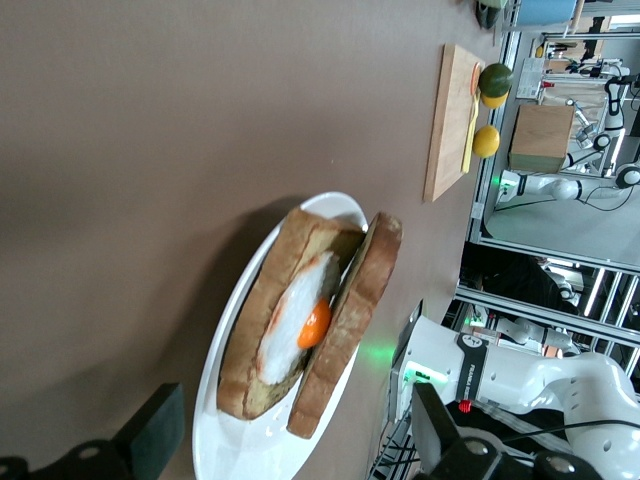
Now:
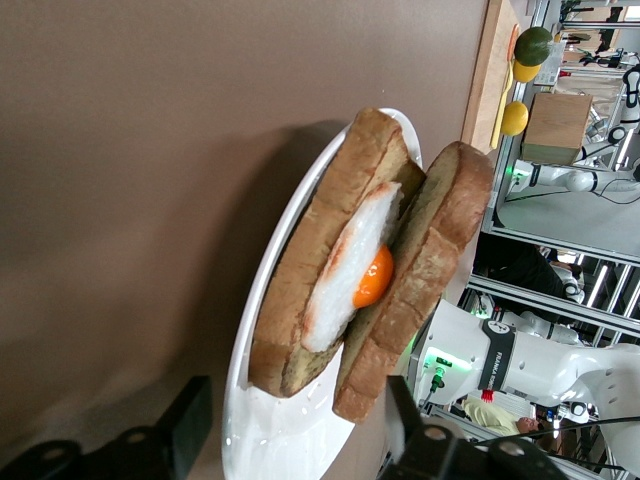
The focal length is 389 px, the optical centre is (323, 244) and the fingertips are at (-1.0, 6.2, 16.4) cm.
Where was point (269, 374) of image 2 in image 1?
[233, 403]
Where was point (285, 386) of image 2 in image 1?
[247, 411]
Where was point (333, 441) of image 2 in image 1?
[299, 453]
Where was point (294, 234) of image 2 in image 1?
[247, 300]
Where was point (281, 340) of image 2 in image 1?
[240, 378]
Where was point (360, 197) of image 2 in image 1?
[292, 273]
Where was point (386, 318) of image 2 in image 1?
[322, 357]
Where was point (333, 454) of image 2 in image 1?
[299, 464]
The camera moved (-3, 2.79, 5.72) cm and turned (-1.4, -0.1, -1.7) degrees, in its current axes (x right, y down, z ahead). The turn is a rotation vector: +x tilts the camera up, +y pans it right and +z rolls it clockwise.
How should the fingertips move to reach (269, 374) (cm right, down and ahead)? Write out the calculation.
In image 1: (233, 403)
Lens distortion: small
With the camera's turn undone = (233, 403) rotated by (1.4, 0.1, 1.7) degrees = (230, 389)
Shift in x = 230 - 269 = -39 px
Pixels from centre = 230 - 323 = -93 px
Depth = (focal length * move right - pixels from centre * move ahead) / shift = (389 * (-3) - (-93) * 5.72) / (-39) = (-1167 - (-531.96)) / (-39) = -635.04 / (-39) = 16.3 cm
Right of the camera = (x - centre x) * depth / focal length = (269 - 323) * 16.3 / 389 = -2.3 cm
Down from the camera = (y - centre y) * depth / focal length = (374 - 244) * 16.3 / 389 = 5.4 cm
From the fingertips = (right, down, depth) - fingertips = (-2.3, 5.4, 16.3) - (-1.0, 6.2, 16.4) = (-1.3, -0.8, -0.1) cm
Between the fingers? yes
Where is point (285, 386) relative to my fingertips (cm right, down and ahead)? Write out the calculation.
In image 1: (247, 411)
Lens distortion: small
With the camera's turn undone = (247, 411) rotated by (1.4, 0.1, 1.7) degrees = (244, 398)
Shift in x = 244 - 285 = -41 px
Pixels from centre = 244 - 323 = -79 px
Depth = (focal length * move right - pixels from centre * move ahead) / shift = (389 * (-3) - (-79) * 5.72) / (-41) = (-1167 - (-451.88)) / (-41) = -715.12 / (-41) = 17.4 cm
Right of the camera = (x - centre x) * depth / focal length = (285 - 323) * 17.4 / 389 = -1.7 cm
Down from the camera = (y - centre y) * depth / focal length = (386 - 244) * 17.4 / 389 = 6.4 cm
From the fingertips = (right, down, depth) - fingertips = (-1.7, 6.4, 17.4) - (-1.0, 6.2, 16.4) = (-0.7, 0.2, 1.0) cm
Between the fingers? maybe
